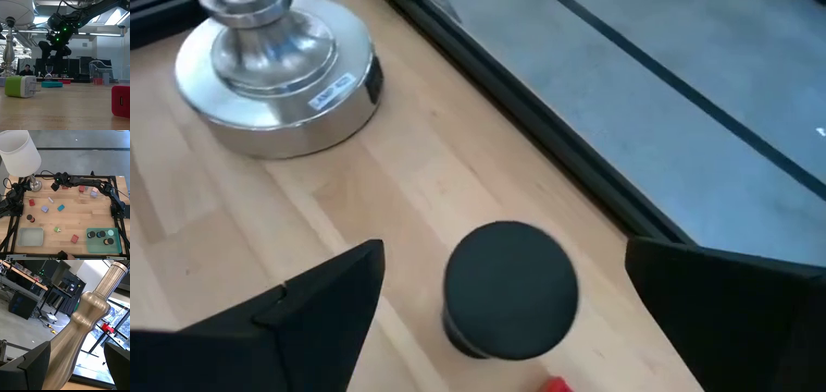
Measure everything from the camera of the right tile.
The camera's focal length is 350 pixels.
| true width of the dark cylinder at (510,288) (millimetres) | 46 |
